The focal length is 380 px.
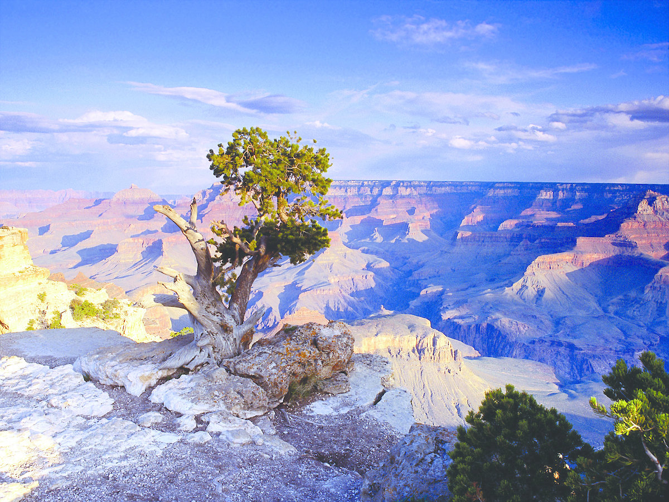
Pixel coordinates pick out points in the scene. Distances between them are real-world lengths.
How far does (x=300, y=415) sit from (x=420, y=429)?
5203 mm

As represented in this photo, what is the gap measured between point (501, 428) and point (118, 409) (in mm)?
11241

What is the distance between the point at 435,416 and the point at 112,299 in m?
50.8

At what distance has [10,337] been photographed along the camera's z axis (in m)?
19.5

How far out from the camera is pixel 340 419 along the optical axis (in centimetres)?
1307

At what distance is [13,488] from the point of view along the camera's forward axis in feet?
24.1

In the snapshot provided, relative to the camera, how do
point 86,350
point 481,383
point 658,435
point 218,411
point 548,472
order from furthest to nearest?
point 481,383 → point 86,350 → point 218,411 → point 548,472 → point 658,435

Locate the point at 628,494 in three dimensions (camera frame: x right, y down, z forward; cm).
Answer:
(356, 294, 456)

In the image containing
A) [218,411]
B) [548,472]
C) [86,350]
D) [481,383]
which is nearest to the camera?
[548,472]

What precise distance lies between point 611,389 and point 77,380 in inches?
620

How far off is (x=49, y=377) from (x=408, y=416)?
1312 cm

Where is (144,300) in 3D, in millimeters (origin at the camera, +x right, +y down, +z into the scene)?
(-8059, 2112, 15977)

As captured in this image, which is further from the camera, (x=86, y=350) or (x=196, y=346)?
(x=86, y=350)

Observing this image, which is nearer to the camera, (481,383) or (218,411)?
(218,411)

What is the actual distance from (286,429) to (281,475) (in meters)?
2.95

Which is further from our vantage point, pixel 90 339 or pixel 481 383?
pixel 481 383

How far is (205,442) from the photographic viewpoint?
33.4 ft

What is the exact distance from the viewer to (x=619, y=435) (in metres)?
5.55

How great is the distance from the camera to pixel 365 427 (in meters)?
12.7

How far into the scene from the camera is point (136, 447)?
9430 millimetres

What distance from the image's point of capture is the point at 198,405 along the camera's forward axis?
11750mm

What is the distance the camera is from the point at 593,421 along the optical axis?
5925 cm

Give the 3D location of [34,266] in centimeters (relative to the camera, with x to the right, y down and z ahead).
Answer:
(-2364, 121, 2972)
